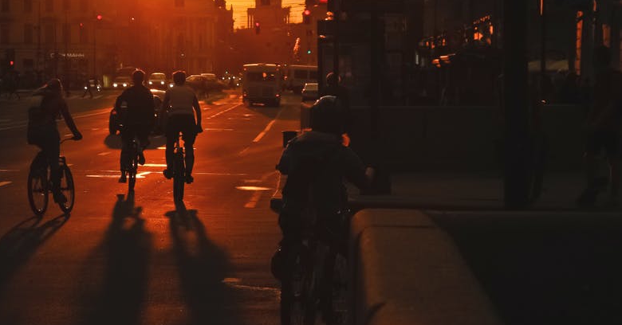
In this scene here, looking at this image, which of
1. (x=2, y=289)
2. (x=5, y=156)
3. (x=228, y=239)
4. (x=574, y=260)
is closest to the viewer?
(x=574, y=260)

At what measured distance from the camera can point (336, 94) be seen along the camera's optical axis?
2394 cm

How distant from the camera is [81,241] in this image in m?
14.9

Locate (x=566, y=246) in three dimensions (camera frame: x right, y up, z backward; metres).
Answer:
(0.92, -0.30, -5.55)

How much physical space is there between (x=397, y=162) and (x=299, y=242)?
15480 mm

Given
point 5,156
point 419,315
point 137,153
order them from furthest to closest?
point 5,156 > point 137,153 > point 419,315

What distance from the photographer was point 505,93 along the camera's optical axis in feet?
27.4

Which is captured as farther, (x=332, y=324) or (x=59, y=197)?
(x=59, y=197)

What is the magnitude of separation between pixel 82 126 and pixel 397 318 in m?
45.9

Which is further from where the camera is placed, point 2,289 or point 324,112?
point 2,289

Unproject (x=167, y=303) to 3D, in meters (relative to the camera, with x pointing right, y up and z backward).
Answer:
(-1.01, -0.99, -10.76)

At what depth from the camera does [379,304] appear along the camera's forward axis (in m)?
3.72

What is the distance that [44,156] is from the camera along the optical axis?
1780 cm

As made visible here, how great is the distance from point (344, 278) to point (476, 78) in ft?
105

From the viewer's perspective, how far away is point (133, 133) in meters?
22.1

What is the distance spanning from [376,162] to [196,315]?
25.6 feet

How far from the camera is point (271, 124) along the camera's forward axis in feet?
178

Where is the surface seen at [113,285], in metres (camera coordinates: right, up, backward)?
(-1.51, -0.94, -11.67)

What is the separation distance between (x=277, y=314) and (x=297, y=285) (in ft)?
4.78

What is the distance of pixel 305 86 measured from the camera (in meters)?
79.0

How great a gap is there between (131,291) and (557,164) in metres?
14.2

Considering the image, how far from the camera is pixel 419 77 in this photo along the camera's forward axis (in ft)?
198

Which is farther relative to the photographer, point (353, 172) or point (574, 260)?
point (353, 172)
